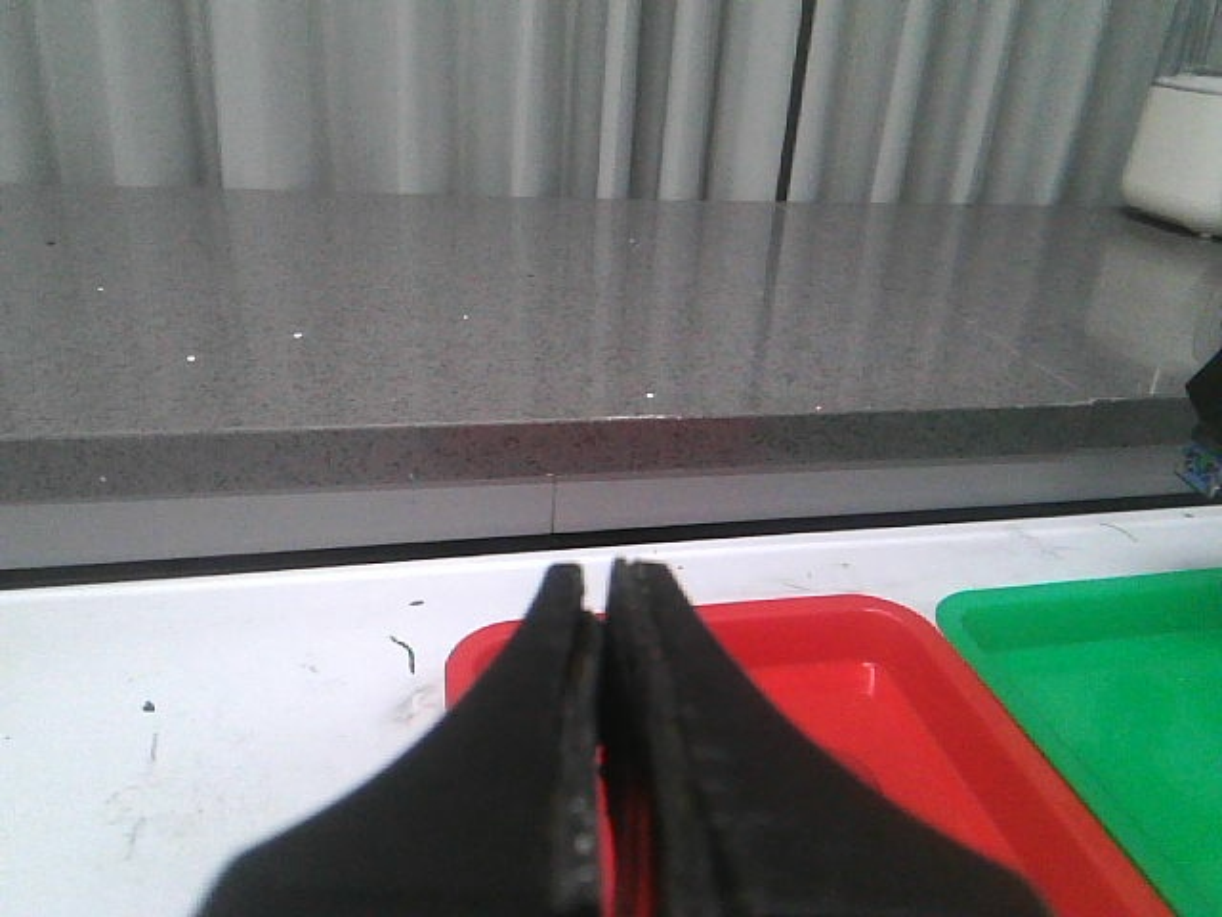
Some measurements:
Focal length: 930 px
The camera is 13.4 inches above the table.
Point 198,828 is 0.0 inches above the table.
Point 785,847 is 11.4 inches above the table.
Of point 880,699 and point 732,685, point 880,699 is lower.
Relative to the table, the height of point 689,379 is 3.7 inches.
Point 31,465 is 3.1 inches above the table.
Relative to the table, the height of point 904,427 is 3.2 inches.
